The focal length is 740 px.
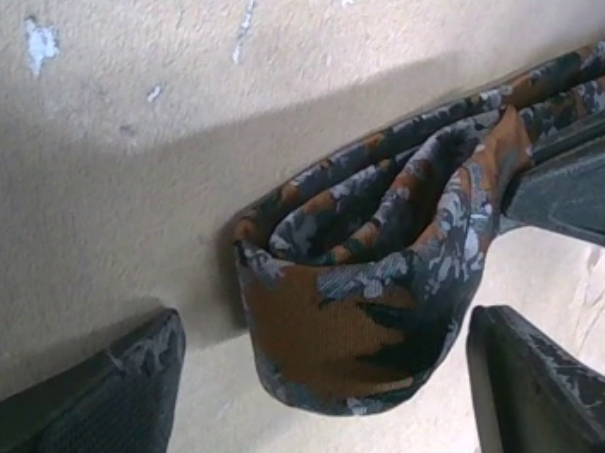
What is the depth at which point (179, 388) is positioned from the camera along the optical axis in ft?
0.526

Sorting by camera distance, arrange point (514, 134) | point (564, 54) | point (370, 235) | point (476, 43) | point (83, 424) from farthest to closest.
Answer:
1. point (564, 54)
2. point (476, 43)
3. point (514, 134)
4. point (370, 235)
5. point (83, 424)

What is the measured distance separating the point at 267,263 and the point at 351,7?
2.44 inches

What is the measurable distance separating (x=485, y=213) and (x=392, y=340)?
0.041 m

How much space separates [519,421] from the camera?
117 millimetres

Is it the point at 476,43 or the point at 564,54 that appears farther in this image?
the point at 564,54

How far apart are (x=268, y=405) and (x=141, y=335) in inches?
2.51

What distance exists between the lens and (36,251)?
12.8 cm

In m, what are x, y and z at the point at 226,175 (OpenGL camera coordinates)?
(-0.015, 0.010, -0.153)

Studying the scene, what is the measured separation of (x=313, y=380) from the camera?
148mm

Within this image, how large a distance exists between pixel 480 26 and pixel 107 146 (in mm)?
119

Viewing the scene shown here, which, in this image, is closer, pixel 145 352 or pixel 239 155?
pixel 145 352

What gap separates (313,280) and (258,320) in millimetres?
17

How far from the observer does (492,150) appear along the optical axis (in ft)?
0.583

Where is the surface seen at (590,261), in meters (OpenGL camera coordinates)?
(0.132, -0.016, -0.327)

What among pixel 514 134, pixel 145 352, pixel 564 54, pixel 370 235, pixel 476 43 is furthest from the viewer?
pixel 564 54

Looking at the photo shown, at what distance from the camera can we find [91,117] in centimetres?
12.8

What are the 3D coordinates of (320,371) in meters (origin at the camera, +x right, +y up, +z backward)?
(0.004, -0.029, -0.147)

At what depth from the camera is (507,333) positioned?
131mm

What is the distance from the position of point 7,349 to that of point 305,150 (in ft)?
0.240

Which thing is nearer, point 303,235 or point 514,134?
point 303,235

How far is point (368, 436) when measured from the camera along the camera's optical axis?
227 mm

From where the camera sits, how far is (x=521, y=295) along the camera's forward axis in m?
0.281
